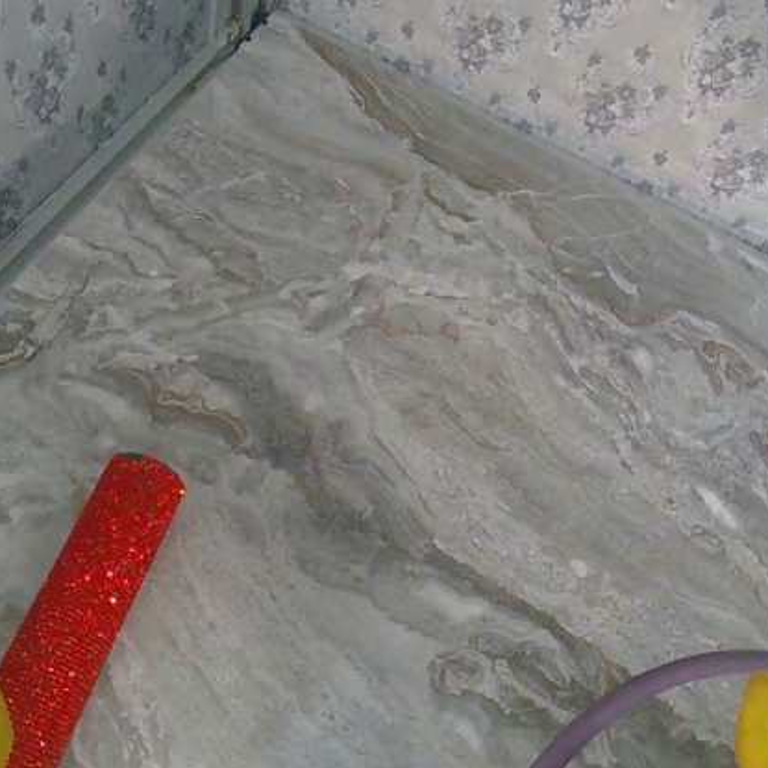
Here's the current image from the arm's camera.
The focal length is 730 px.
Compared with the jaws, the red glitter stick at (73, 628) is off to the left.
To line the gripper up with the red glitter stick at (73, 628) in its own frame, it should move 0.12 metres left and 0.12 metres down.
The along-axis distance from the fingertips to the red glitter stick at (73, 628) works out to 0.16 metres.
